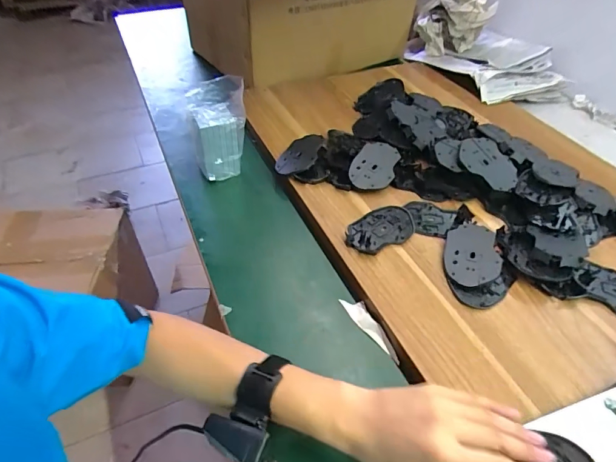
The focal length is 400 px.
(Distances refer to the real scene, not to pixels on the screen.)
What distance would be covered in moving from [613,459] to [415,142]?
0.528 meters

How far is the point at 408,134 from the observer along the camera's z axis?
0.743 meters

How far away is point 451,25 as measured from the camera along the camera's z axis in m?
1.048

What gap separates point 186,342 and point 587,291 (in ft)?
1.683

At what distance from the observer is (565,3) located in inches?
42.14

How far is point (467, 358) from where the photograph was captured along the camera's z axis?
47.4cm

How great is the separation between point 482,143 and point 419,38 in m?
0.576

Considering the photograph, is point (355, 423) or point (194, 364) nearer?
point (355, 423)

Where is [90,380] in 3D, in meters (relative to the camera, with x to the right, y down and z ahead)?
(-0.198, 0.136, 0.365)

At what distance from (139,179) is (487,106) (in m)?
1.477

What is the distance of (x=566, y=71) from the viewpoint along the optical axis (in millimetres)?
1041

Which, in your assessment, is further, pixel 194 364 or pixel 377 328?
pixel 377 328

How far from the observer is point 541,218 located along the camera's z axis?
61.7 centimetres

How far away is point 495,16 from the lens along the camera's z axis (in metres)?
1.130

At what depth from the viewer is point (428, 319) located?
50.2 cm

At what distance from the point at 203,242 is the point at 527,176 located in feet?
1.813

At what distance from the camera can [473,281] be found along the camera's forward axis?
54.2 cm

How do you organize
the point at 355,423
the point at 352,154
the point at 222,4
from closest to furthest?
the point at 355,423 → the point at 352,154 → the point at 222,4

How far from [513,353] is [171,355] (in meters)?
0.395

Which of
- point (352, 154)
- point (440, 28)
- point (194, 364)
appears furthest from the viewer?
point (440, 28)

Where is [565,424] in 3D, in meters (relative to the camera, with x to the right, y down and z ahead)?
(0.256, 0.192, 0.399)

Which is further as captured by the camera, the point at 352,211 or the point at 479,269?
the point at 352,211

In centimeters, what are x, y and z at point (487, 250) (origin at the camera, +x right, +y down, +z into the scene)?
(25.6, 2.7, 57.0)
